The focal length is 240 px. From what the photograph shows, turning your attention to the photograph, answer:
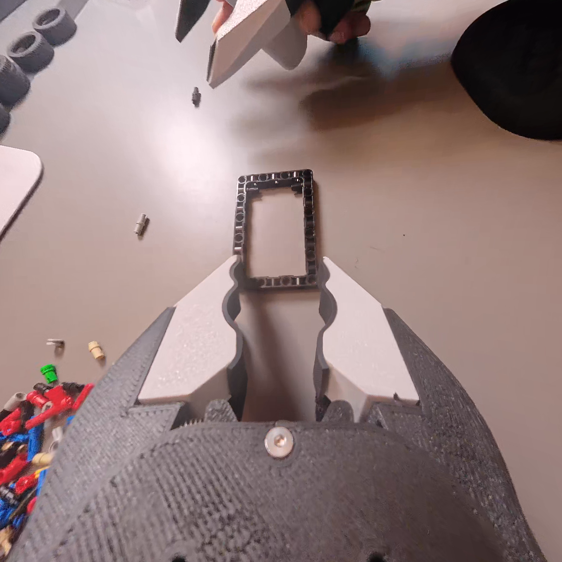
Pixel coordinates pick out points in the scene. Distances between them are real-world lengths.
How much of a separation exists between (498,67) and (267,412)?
10.91 inches

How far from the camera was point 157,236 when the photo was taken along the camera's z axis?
0.589 ft

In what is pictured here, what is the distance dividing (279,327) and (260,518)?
4.23 inches

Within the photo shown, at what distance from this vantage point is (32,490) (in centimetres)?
13.2

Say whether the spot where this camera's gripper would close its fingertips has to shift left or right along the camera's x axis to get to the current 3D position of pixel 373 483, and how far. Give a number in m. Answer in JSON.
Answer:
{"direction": "right", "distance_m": 0.017}

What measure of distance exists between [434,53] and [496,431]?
0.278 metres

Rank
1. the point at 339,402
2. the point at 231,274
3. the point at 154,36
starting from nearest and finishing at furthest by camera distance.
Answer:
1. the point at 339,402
2. the point at 231,274
3. the point at 154,36

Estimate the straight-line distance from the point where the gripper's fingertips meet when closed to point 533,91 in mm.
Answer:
198

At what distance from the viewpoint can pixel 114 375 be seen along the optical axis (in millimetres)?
67

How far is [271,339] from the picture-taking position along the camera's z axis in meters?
0.146

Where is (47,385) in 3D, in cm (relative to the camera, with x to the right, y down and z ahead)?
(-15.3, 6.8, 15.5)

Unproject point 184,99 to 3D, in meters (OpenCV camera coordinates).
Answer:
(-0.090, -0.170, 0.221)

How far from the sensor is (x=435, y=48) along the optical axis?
0.654ft

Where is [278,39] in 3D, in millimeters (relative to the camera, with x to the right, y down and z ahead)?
(-2, -164, 160)

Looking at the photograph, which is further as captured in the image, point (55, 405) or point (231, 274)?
point (55, 405)

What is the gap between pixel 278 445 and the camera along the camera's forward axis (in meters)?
0.053

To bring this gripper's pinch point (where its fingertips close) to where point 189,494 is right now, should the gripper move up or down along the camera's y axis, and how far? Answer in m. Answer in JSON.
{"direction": "down", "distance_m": 0.053}

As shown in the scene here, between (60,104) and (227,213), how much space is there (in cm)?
23.8

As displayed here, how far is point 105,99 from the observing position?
0.774 ft

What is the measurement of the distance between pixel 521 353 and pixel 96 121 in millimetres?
376

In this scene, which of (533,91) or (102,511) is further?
(533,91)

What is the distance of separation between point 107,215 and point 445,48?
313mm

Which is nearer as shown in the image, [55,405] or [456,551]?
[456,551]

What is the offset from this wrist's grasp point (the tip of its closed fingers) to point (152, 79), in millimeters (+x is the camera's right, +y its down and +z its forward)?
(-129, -187, 83)

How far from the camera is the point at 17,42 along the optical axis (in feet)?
0.866

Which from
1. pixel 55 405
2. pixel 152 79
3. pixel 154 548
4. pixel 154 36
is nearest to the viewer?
pixel 154 548

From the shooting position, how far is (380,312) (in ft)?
0.298
